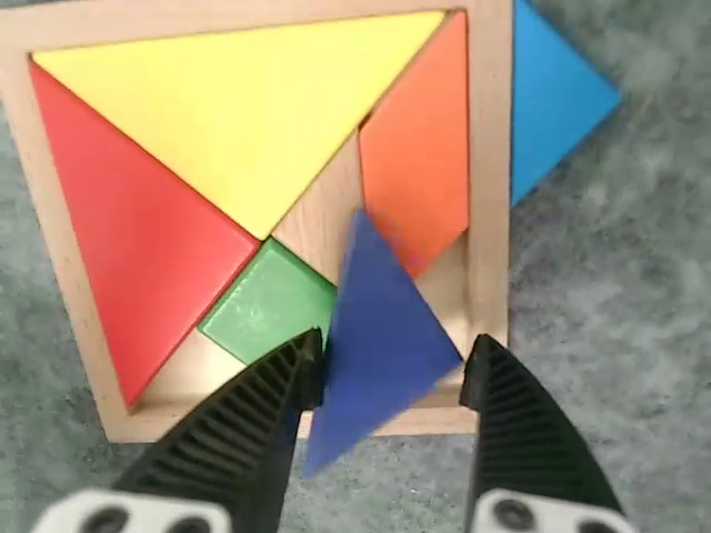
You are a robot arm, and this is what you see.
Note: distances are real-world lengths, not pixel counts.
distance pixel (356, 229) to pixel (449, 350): 3 centimeters
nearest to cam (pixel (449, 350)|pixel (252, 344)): Pixel (449, 350)
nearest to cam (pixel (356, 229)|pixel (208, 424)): Pixel (208, 424)
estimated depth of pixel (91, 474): 18 centimeters
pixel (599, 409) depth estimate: 15 centimeters
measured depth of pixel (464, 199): 12 centimeters
